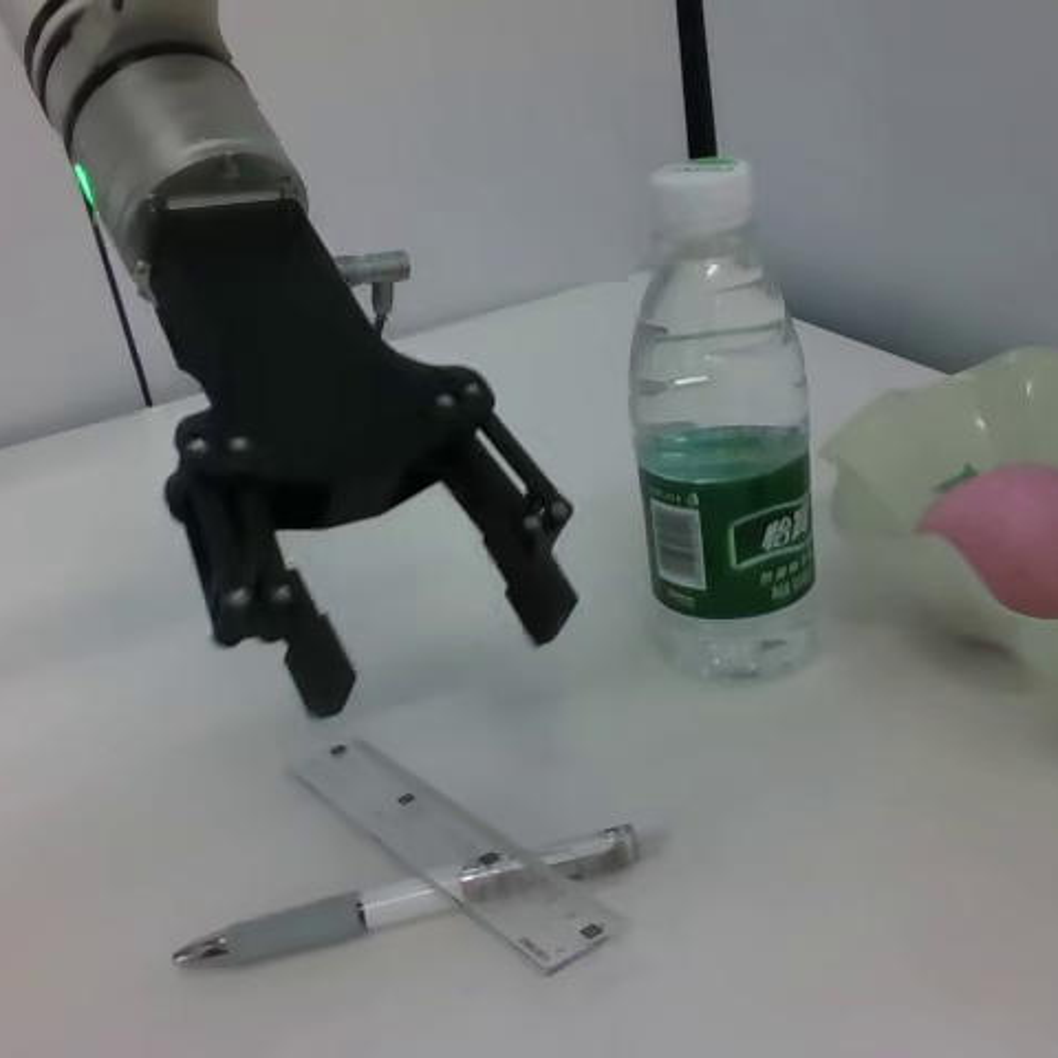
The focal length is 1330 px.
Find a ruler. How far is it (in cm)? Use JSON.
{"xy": [543, 915], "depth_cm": 38.2}
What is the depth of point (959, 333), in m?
0.719
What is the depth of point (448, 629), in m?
0.541
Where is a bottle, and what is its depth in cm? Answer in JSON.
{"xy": [719, 402], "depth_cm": 42.8}
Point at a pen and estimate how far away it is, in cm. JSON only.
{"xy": [322, 924], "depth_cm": 38.6}
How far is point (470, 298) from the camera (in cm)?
90.9
